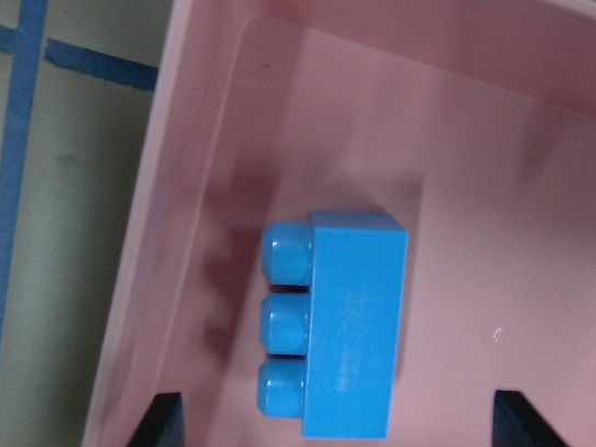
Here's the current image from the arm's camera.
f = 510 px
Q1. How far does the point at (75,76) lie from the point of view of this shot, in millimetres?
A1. 215 millimetres

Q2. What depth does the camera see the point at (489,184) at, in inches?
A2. 9.4 inches

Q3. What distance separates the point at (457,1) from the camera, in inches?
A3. 5.4 inches

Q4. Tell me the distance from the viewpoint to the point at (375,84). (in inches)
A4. 8.8 inches

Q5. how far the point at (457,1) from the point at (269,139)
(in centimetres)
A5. 10.8 centimetres

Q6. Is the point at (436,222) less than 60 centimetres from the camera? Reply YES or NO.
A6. YES

